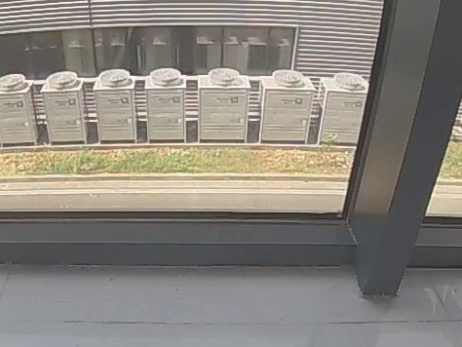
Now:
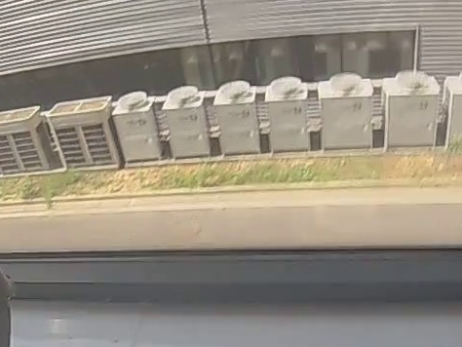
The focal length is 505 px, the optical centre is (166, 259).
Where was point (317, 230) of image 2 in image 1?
[181, 203]
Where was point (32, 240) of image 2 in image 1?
out of view
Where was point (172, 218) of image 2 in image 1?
[40, 189]
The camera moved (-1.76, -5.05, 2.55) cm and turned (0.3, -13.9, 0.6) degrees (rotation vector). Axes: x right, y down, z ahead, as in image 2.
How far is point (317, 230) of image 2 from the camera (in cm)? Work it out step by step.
Match in image 1: (181, 203)
Lens distortion: small
Without the rotation = (181, 203) rotated by (-0.3, 13.9, -0.6) degrees = (306, 203)
Parallax in y = 203 - 230 = -27 px
Pixels from centre = 203 - 259 = -56 px
Depth = (focal length * move down - pixels from centre * move ahead) / parallax = (505 * (-5.05) - (-56) * 2.55) / (-27) = (-2550.25 - (-142.8)) / (-27) = -2407.45 / (-27) = 89.2 cm
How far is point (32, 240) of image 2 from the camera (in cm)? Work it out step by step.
Match in image 1: out of view, so can't triangulate
Estimated depth: about 105.8 cm
